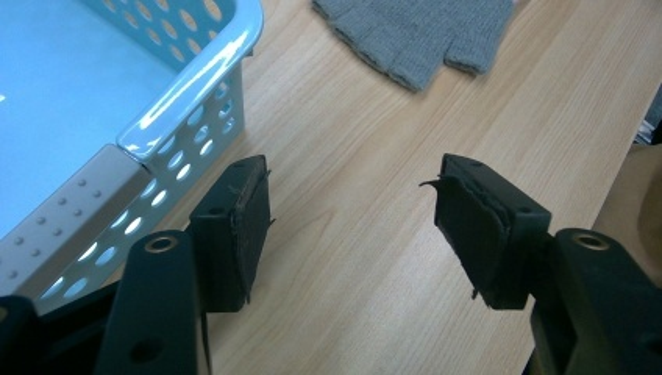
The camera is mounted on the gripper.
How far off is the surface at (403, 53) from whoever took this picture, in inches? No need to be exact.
That's 8 inches.
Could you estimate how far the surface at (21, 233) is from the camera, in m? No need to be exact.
Around 0.08 meters.
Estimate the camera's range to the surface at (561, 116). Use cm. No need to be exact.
I'd estimate 22 centimeters.
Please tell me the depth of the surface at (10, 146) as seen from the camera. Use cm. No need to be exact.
I'd estimate 16 centimeters.
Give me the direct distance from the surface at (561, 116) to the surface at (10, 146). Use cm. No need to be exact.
It's about 31 centimeters.
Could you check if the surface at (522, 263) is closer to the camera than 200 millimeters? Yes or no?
Yes
